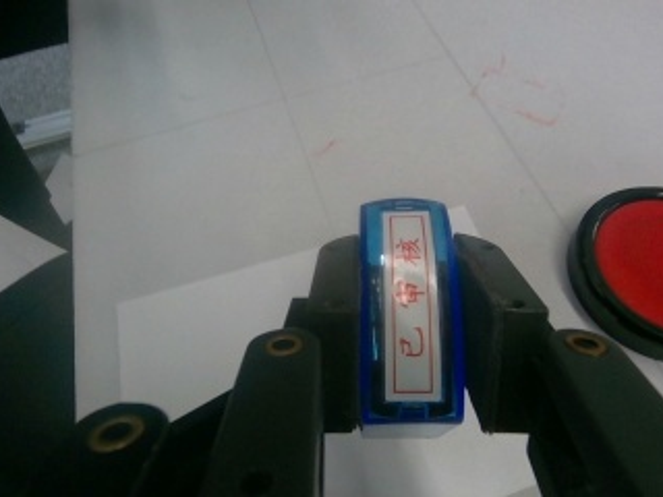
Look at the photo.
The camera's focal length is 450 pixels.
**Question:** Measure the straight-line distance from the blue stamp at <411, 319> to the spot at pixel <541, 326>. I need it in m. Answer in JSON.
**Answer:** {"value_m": 0.024}

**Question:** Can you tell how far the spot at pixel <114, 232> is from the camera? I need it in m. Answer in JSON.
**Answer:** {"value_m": 0.203}

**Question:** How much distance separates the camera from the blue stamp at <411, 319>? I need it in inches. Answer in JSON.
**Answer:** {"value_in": 3.4}

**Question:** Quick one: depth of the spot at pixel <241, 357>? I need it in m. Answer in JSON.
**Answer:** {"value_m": 0.169}

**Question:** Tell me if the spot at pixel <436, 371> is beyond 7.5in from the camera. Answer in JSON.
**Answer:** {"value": false}

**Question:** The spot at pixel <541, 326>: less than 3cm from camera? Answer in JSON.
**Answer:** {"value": false}

